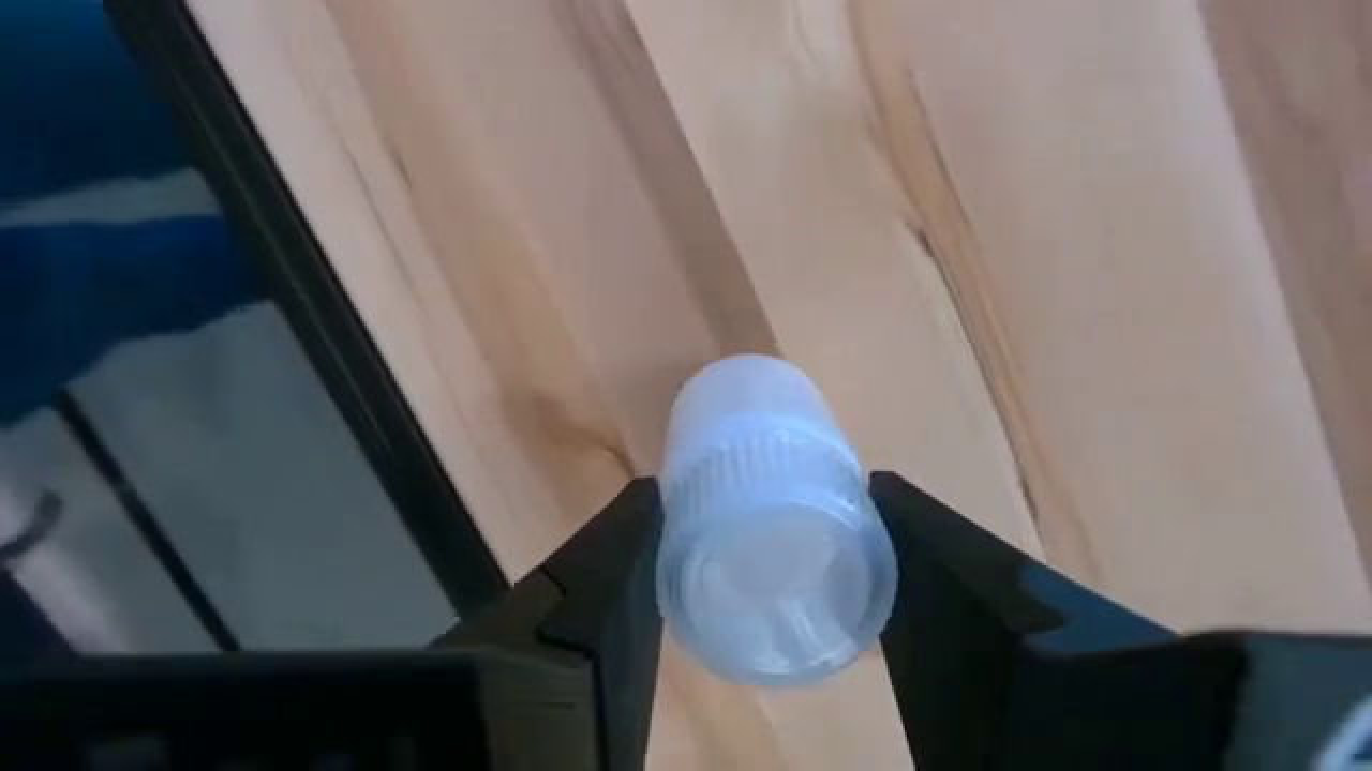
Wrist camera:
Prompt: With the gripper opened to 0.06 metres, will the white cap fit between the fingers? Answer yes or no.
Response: Yes

